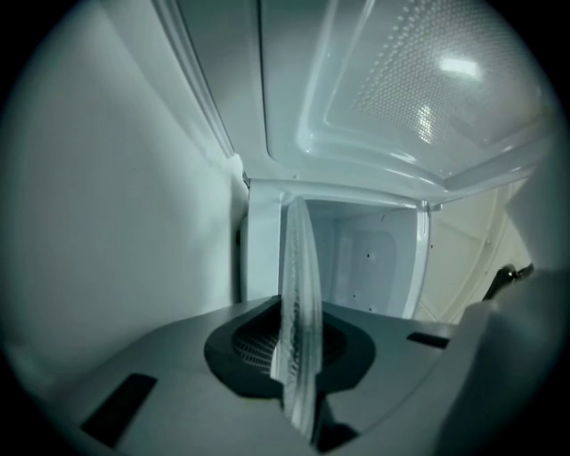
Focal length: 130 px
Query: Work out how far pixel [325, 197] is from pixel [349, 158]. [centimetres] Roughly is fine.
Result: 5 centimetres
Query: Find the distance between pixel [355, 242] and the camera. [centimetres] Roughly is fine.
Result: 31 centimetres
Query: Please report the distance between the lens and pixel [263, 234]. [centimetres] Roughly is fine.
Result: 12 centimetres
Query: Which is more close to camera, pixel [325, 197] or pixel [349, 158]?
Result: pixel [349, 158]
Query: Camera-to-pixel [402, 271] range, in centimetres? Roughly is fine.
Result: 15 centimetres
